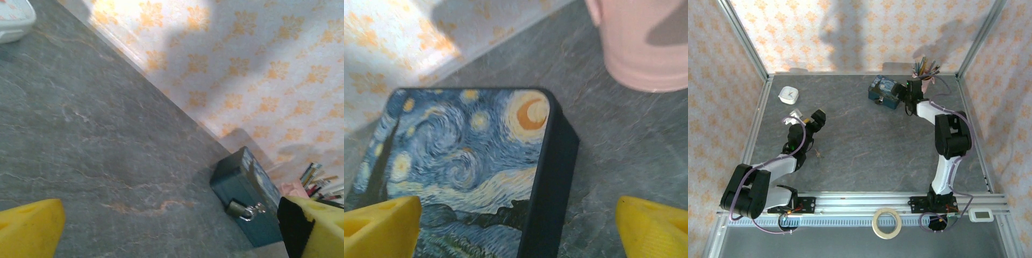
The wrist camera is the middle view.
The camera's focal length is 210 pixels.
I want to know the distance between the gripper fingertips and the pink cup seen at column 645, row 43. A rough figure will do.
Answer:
~12 cm.
